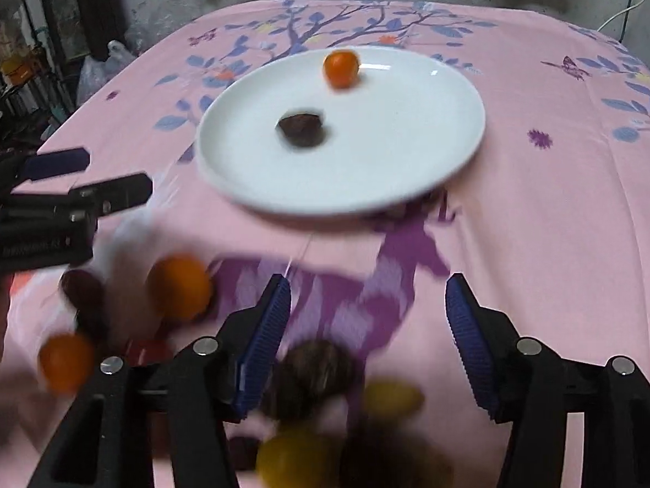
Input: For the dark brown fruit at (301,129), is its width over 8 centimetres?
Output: No
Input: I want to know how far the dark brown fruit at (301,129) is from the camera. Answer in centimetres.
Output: That's 27.8 centimetres.
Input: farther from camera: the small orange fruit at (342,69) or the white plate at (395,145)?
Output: I'd go with the small orange fruit.
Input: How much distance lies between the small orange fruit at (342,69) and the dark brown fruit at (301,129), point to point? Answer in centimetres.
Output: It's about 9.8 centimetres.
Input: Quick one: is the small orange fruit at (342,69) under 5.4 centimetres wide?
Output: Yes
